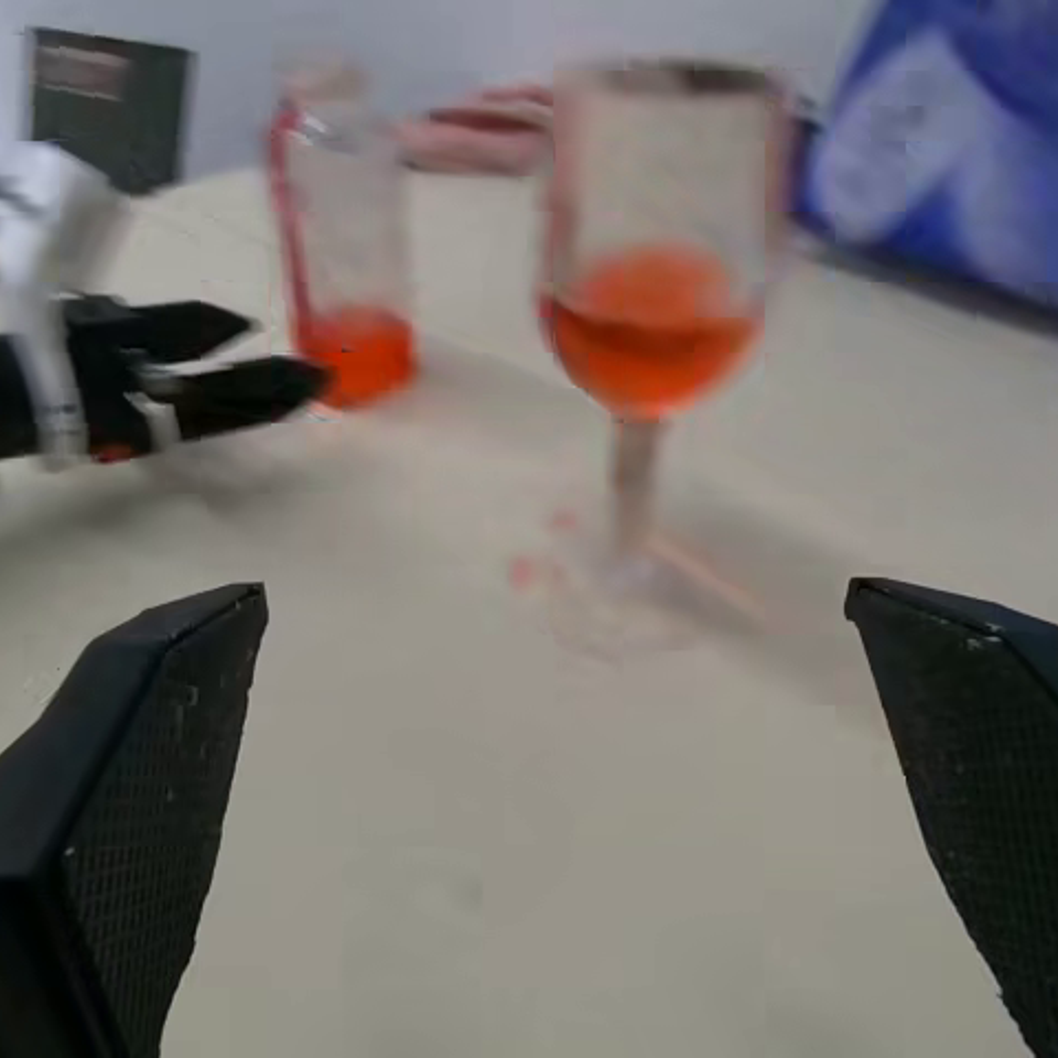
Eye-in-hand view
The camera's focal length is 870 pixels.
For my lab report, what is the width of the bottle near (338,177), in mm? 57 mm
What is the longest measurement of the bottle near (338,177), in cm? 15.3 cm
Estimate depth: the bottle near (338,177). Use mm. 372 mm
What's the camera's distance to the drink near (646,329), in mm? 237 mm
